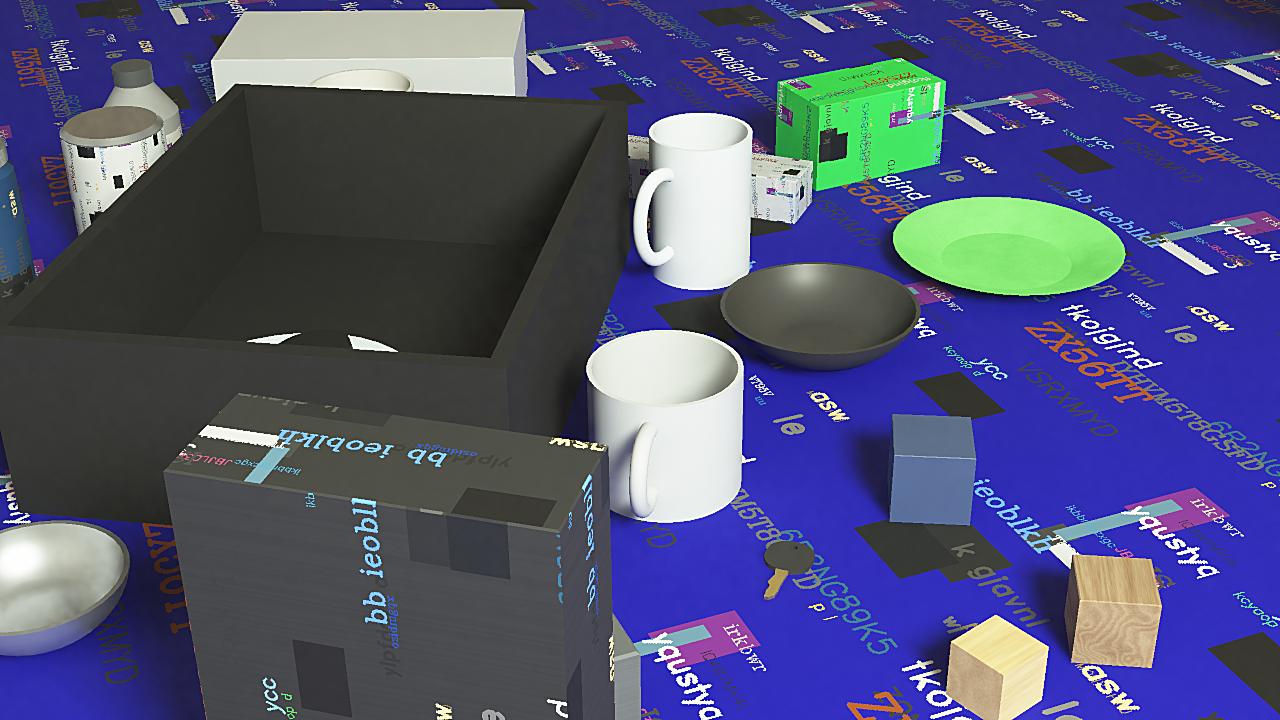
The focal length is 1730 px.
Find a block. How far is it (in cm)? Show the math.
Location: (996, 670)
Opposite edges: (949, 662), (1044, 674)
Apparent size = √((1044 − 949)² + (674 − 662)²) = 96 px
Actual size ≈ 4.7 cm
Distance from the camera = focal length × actual size ÷ apparent size = 1730 × 4.7 ÷ 96 = 84.7 cm
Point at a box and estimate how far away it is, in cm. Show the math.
Location: (861, 121)
Opposite edges: (776, 140), (943, 107)
Apparent size = √((943 − 776)² + (140 − 107)²) = 170 px
Actual size ≈ 14.0 cm
Distance from the camera = focal length × actual size ÷ apparent size = 1730 × 14.0 ÷ 170 = 142.5 cm
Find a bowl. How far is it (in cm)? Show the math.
Location: (820, 314)
Opposite edges: (723, 317), (919, 317)
Apparent size = 919 − 723 = 196 px
Actual size ≈ 13.2 cm
Distance from the camera = focal length × actual size ÷ apparent size = 1730 × 13.2 ÷ 196 = 116.5 cm
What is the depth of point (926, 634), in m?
0.908
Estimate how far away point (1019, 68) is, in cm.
166.0
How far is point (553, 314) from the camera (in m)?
1.035
